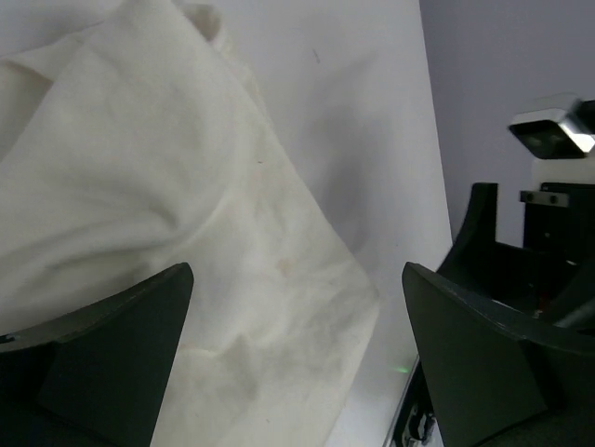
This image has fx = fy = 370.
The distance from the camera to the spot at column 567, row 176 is 25.6 cm.
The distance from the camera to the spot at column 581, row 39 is 46.1 cm.
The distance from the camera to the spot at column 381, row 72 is 38.7 cm.
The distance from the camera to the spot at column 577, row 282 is 20.6 cm.
